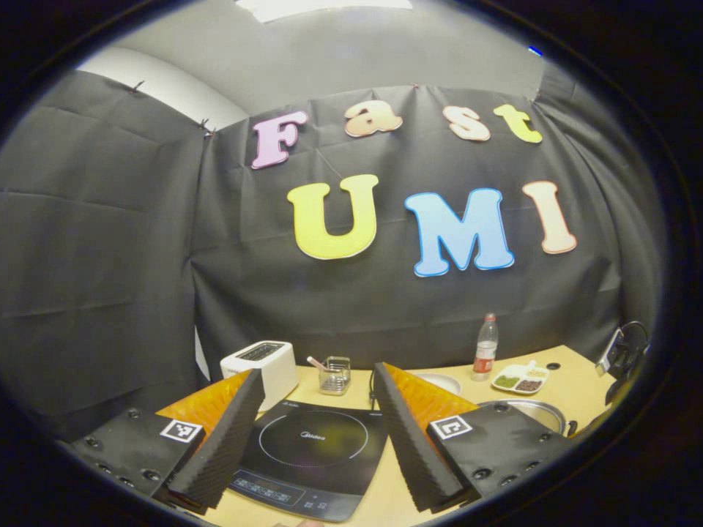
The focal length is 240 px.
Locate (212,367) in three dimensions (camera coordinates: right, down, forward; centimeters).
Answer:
(-62.6, 55.6, 85.1)

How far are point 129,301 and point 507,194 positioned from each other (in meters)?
1.51

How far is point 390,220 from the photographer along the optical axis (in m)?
0.80

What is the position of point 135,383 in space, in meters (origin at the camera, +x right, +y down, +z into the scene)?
(-0.791, 0.530, 0.484)

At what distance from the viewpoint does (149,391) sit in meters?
0.52

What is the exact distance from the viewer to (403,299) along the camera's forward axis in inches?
30.52

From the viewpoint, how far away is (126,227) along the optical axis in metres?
0.59

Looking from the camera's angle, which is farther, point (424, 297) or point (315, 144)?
point (315, 144)

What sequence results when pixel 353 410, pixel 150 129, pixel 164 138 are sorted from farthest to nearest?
pixel 164 138, pixel 150 129, pixel 353 410

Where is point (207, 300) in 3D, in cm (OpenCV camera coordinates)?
(-61.5, 18.3, 86.2)

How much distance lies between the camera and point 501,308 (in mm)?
700

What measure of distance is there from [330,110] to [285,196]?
0.55 m

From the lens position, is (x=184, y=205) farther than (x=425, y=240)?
Yes

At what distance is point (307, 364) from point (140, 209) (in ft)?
3.33

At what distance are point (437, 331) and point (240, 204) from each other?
0.97m

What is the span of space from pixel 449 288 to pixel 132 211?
4.173 feet

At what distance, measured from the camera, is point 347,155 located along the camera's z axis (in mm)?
857

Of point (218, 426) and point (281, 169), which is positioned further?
point (281, 169)

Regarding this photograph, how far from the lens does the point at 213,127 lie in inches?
44.13

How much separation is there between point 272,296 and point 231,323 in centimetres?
25.2

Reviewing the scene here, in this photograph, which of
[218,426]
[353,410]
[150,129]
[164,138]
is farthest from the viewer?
[164,138]

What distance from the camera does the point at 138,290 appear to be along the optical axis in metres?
0.62

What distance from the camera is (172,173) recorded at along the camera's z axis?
0.82 m
